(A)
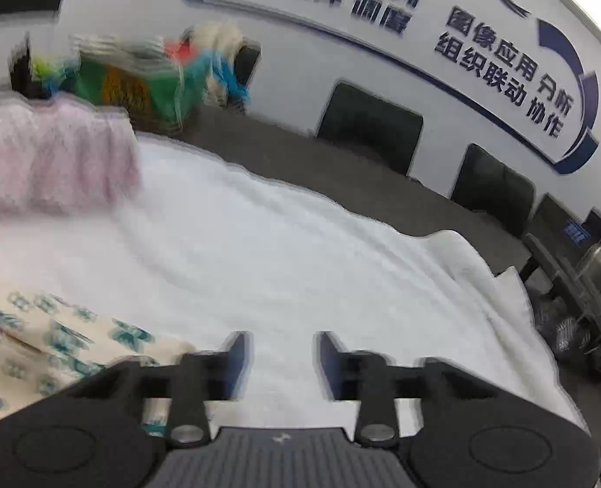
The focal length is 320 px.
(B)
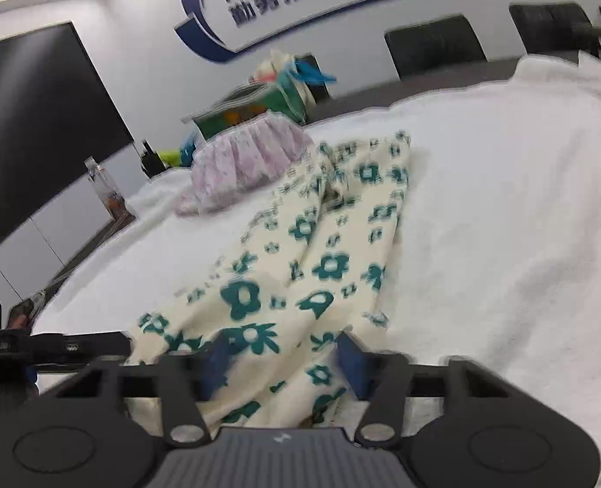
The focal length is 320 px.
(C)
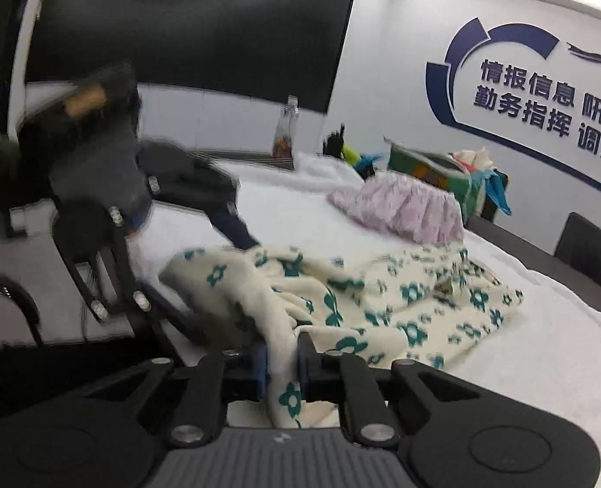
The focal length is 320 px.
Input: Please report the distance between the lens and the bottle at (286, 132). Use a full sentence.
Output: Measured from the camera, the bottle at (286, 132) is 3.3 ft away.
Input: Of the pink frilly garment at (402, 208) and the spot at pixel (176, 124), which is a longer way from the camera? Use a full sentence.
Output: Between the pink frilly garment at (402, 208) and the spot at pixel (176, 124), the greater distance from the camera belongs to the spot at pixel (176, 124).
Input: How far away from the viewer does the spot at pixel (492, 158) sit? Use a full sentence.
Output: The spot at pixel (492, 158) lies at roughly 7.5 ft from the camera.
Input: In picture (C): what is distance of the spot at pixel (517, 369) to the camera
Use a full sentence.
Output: The spot at pixel (517, 369) lies at roughly 0.8 ft from the camera.
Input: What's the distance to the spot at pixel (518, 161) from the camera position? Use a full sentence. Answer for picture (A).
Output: From the look of it, the spot at pixel (518, 161) is 7.6 ft from the camera.
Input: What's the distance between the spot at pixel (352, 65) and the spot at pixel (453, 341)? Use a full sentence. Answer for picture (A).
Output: The spot at pixel (352, 65) and the spot at pixel (453, 341) are 7.6 ft apart.
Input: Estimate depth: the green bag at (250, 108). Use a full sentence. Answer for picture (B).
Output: From the lens, the green bag at (250, 108) is about 2.5 ft away.
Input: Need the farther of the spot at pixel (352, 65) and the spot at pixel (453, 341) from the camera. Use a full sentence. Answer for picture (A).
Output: Seen from the camera, of the spot at pixel (352, 65) and the spot at pixel (453, 341) the further one is the spot at pixel (352, 65).
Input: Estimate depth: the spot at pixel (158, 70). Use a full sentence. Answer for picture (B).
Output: The distance between the lens and the spot at pixel (158, 70) is 8.6 ft.
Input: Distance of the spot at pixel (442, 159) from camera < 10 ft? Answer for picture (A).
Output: Yep
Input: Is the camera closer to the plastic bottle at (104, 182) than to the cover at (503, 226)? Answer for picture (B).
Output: Nope
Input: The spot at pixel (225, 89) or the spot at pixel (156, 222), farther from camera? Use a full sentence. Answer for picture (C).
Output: Of the spot at pixel (225, 89) and the spot at pixel (156, 222), the one with the larger depth is the spot at pixel (225, 89).
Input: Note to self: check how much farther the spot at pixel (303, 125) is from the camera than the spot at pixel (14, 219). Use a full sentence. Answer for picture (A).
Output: From the camera, the spot at pixel (303, 125) is more distant than the spot at pixel (14, 219) by 7.1 ft.
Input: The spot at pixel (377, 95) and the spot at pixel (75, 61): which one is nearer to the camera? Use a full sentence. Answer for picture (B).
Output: In the depth comparison of the spot at pixel (377, 95) and the spot at pixel (75, 61), the closer one is the spot at pixel (377, 95).
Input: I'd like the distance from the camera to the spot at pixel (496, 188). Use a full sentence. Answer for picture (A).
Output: Looking through the camera, the spot at pixel (496, 188) is about 4.4 ft away.
